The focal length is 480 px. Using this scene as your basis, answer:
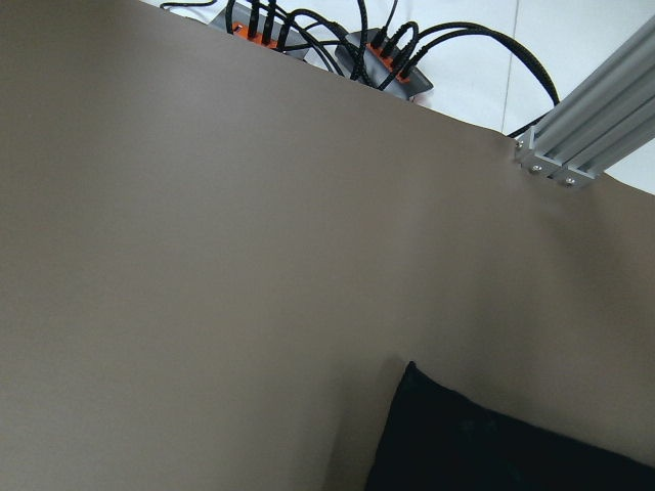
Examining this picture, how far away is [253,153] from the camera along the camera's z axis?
0.375 metres

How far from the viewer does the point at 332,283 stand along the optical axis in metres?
0.351

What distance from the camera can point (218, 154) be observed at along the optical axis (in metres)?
0.369

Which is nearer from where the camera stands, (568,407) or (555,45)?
(568,407)

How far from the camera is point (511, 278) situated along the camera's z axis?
0.383m

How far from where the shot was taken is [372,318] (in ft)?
1.132

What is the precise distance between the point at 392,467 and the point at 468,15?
0.546 meters

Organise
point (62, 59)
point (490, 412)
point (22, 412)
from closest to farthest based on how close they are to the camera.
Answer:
point (22, 412) → point (490, 412) → point (62, 59)

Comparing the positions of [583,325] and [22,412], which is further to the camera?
[583,325]

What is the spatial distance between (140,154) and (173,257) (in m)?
0.089

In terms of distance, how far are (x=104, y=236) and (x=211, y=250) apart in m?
0.075

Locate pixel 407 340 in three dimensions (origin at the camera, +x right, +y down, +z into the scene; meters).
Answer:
(0.057, 0.066, 0.343)

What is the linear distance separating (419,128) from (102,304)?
0.943 feet

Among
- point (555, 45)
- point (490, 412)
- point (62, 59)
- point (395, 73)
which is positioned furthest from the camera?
point (555, 45)

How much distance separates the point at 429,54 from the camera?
1.806ft

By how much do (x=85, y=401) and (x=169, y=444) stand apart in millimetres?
57

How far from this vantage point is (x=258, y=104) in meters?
0.391

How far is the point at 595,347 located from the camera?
1.238ft

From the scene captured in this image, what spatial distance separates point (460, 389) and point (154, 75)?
0.340 m

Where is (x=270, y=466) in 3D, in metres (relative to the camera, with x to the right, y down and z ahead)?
(-0.035, 0.135, 0.293)

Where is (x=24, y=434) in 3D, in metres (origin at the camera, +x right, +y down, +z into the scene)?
(-0.176, 0.108, 0.274)

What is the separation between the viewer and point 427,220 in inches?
15.18

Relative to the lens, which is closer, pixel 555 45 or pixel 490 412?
pixel 490 412
